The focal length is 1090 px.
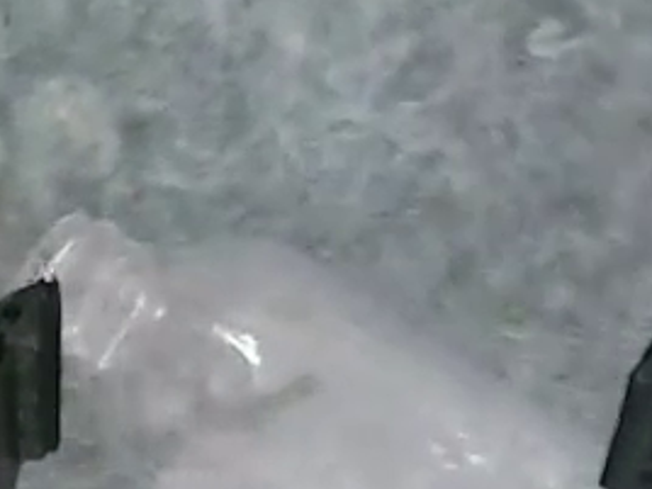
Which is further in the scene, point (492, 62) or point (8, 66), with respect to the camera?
point (492, 62)

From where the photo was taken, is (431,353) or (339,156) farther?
(431,353)

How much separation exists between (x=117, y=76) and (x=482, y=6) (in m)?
0.06

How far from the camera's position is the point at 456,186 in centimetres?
18.6

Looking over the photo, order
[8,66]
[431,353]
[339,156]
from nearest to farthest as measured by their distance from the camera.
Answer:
[8,66] → [339,156] → [431,353]

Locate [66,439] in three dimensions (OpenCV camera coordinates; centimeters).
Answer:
(-4.4, 3.3, 18.6)

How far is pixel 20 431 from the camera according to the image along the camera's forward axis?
0.12m

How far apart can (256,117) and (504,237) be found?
0.05 meters

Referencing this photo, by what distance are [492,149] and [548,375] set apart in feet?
0.16

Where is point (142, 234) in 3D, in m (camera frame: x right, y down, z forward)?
(-0.029, -0.001, 0.175)

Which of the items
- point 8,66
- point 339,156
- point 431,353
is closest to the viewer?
point 8,66

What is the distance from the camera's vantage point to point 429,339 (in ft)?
0.65

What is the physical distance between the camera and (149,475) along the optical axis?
0.20 meters

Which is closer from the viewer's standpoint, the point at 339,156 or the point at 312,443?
the point at 339,156

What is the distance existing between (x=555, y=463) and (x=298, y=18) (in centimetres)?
10.4

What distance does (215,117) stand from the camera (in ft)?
0.55

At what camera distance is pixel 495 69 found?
17.8 cm

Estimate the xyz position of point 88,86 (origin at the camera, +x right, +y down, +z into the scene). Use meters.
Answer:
(-0.036, -0.024, 0.161)

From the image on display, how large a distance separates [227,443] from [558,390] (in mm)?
62

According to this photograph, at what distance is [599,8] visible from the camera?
179mm

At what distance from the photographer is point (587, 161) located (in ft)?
0.63

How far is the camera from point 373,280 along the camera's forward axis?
190 millimetres

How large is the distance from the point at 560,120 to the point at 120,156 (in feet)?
0.24
